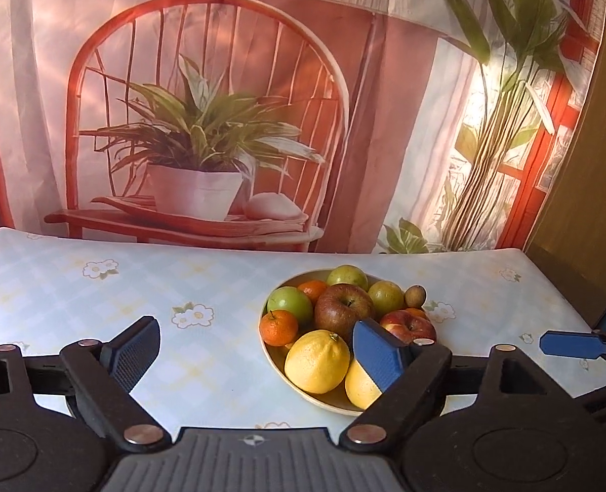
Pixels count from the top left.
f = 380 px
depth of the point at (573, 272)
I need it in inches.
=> 28.4 in.
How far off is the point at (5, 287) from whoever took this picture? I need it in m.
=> 0.343 m.
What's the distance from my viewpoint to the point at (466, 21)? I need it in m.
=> 0.454 m.
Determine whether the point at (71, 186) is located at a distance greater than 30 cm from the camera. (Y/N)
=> Y.
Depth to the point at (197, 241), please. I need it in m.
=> 0.588 m.
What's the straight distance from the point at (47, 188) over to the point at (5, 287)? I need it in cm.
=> 21.0 cm.
